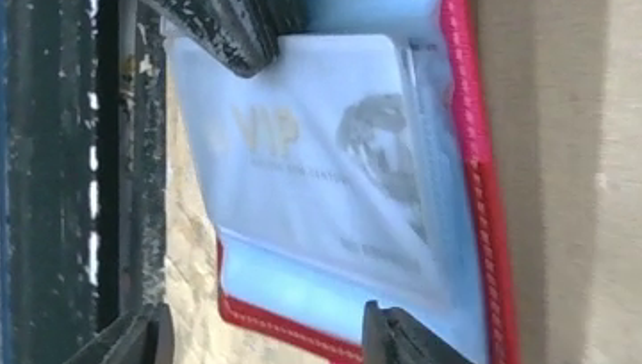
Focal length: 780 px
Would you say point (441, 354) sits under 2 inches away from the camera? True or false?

false

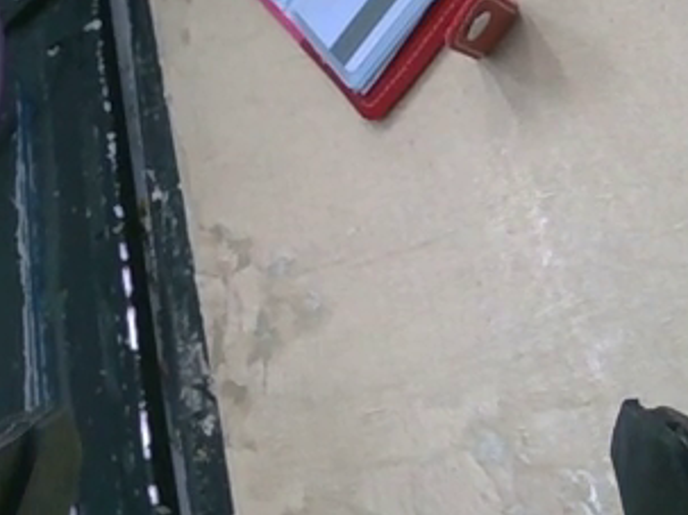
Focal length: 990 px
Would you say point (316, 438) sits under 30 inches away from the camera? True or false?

true

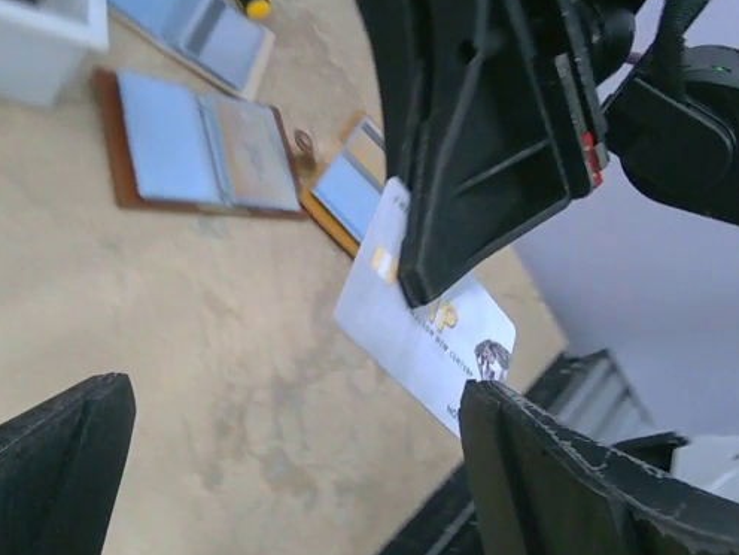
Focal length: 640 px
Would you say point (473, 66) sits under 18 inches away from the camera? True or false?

true

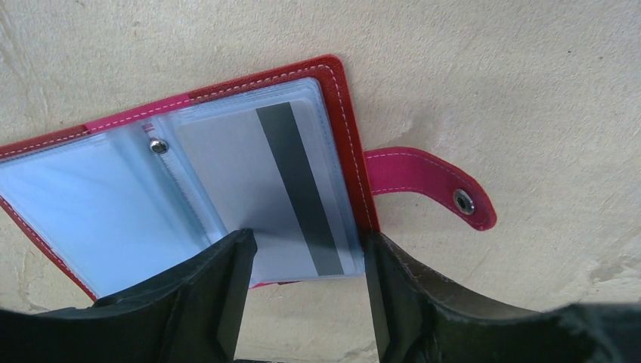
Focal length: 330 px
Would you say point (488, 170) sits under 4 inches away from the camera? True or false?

false

